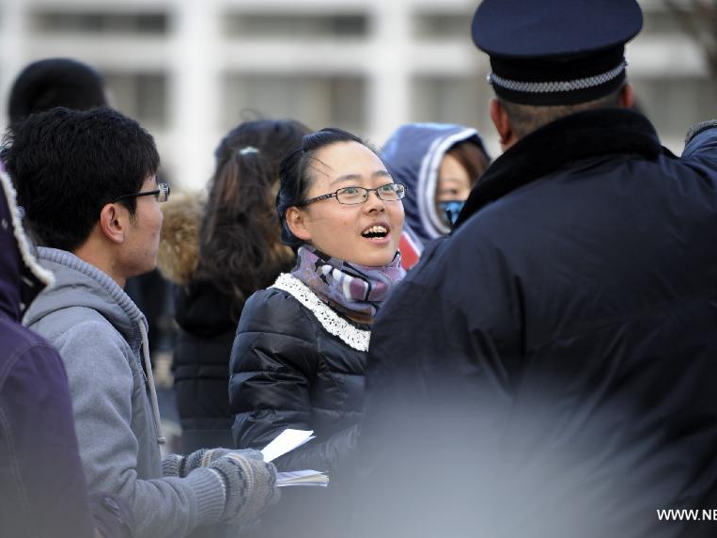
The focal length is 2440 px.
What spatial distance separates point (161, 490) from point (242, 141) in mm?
3540

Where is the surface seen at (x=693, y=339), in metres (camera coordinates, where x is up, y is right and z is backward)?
(-0.13, 0.63, -4.62)

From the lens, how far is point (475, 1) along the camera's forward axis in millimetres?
38111

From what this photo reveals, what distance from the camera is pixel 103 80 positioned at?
1180 centimetres

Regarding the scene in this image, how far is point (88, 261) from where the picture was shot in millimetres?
5904

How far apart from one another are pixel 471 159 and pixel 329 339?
11.7 ft

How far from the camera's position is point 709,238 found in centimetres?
469

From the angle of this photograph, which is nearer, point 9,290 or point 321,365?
point 9,290

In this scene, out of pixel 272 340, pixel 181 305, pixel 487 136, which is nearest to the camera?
pixel 272 340

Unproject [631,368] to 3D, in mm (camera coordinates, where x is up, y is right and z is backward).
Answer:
(-184, 507, -4531)

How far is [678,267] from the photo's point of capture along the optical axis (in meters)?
4.60

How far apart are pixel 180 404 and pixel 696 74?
63.3 metres

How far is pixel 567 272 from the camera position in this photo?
4.49 meters

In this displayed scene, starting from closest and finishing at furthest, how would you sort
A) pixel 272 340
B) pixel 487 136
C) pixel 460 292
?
1. pixel 460 292
2. pixel 272 340
3. pixel 487 136

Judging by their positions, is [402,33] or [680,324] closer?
[680,324]

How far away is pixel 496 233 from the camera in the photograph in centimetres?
453

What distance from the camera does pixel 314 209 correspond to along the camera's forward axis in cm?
701

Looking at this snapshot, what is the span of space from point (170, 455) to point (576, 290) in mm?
2042

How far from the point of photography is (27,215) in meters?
5.90

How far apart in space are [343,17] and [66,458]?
73.0 metres

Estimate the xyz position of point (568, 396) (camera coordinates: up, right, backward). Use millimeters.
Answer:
(-236, 388, -4520)

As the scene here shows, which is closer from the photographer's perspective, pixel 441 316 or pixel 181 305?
pixel 441 316

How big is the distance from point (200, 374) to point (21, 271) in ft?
12.0
